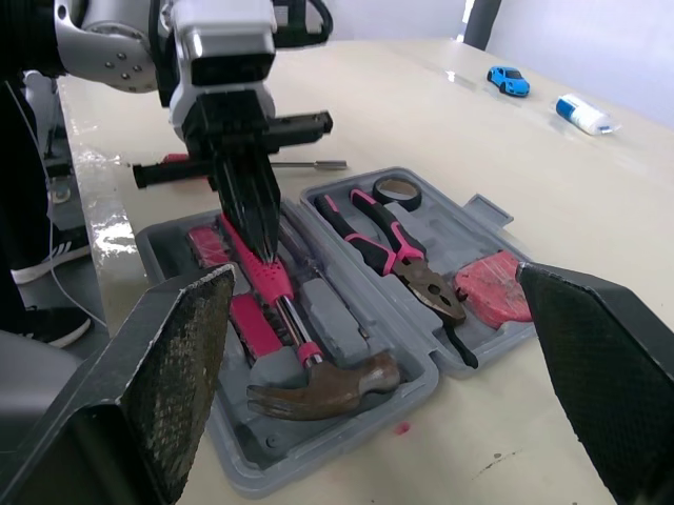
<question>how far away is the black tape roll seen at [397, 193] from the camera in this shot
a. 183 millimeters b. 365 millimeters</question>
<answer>b</answer>
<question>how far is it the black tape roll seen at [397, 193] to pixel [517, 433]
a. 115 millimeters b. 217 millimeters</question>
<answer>b</answer>
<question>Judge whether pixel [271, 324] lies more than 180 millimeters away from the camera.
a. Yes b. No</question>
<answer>a</answer>
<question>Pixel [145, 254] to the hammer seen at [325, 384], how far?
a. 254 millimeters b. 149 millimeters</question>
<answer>b</answer>
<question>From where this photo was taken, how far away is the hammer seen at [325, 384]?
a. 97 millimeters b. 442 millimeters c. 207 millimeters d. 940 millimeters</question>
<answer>c</answer>
